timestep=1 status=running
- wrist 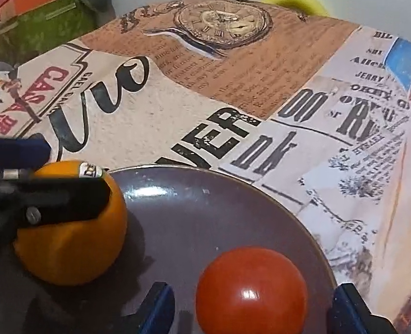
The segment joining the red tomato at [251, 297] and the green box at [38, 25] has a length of 145.3 cm.
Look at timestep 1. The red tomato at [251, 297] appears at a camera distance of 10.1 cm.
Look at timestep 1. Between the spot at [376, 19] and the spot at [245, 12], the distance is 79.4 cm.
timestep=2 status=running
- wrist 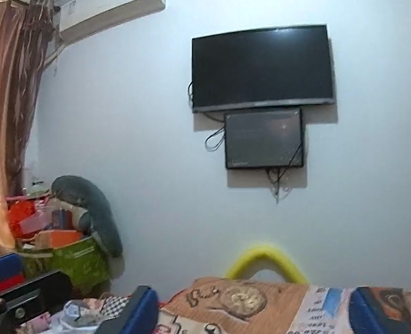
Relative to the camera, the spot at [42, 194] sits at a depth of 190.3 cm.
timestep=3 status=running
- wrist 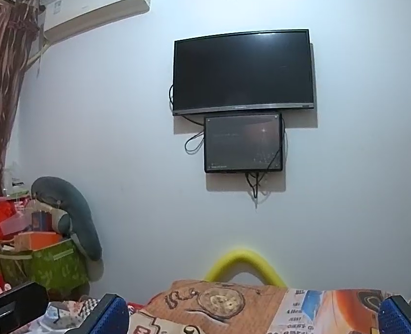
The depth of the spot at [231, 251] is 153.4 cm.
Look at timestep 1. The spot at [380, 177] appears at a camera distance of 19.0 cm.
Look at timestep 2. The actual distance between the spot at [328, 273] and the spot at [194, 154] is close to 96.2 cm.
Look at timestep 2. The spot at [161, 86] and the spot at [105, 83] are 43.9 cm apart.
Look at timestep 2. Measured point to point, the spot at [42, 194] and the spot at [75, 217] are 45.9 cm apart.
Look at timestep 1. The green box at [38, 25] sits 109.8 cm from the camera.
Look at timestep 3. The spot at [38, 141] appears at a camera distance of 194.1 cm.
